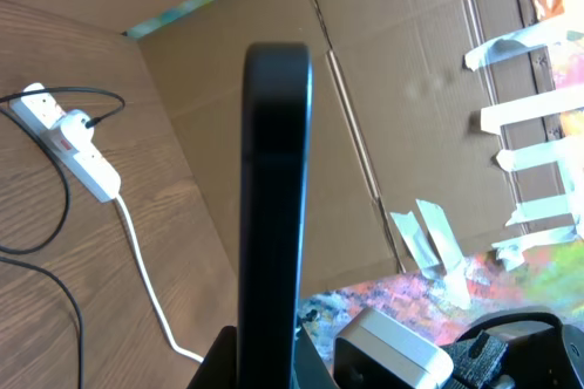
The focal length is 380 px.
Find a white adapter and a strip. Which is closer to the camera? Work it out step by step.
White adapter: at (60, 128), depth ≈ 52.8 cm
Strip: at (542, 34), depth ≈ 80.4 cm
Compare the depths: 52.8 < 80.4
Closer to the camera: white adapter
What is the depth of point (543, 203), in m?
0.898
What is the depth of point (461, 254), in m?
0.972
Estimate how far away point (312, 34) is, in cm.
89.1
